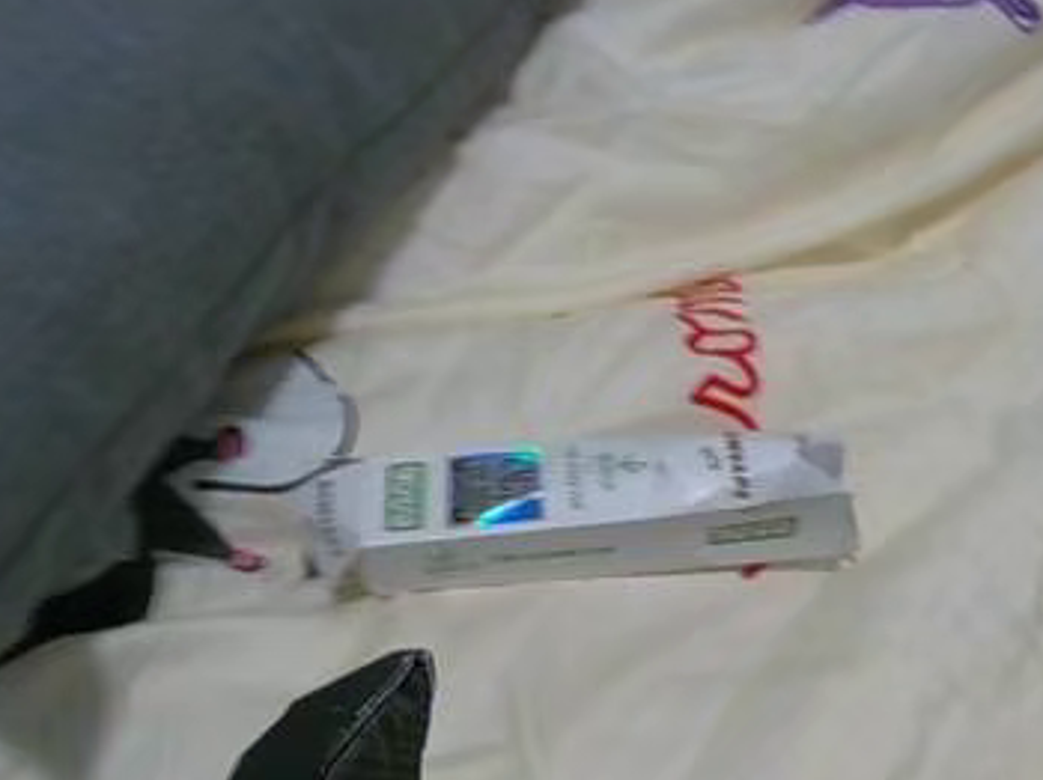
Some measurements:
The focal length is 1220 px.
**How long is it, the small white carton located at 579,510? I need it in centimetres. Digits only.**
14.3

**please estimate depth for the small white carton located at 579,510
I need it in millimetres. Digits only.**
312

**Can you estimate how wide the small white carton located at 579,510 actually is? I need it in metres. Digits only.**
0.037

